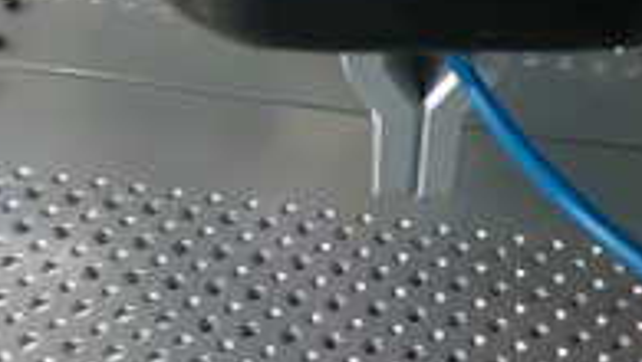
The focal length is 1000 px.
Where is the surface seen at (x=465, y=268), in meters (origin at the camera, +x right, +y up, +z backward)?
(0.073, -0.044, -0.508)

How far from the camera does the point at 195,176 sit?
1.733 feet

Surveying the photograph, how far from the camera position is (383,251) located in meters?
0.510

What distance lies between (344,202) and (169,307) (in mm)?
106

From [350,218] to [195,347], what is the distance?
0.341 feet

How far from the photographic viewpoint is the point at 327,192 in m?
0.528

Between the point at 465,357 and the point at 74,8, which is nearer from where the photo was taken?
the point at 465,357

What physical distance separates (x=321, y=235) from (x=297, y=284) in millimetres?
31

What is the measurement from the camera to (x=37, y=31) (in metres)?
0.575

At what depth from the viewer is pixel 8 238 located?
19.79 inches

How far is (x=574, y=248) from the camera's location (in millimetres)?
517

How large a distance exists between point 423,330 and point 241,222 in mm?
107

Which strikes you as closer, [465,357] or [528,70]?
[465,357]

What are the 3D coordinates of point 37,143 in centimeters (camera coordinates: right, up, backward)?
(-15.0, 2.0, -53.3)

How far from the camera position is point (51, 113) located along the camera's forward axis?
54.4 cm

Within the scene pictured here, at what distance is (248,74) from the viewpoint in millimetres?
567

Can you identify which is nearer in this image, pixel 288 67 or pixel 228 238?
pixel 228 238
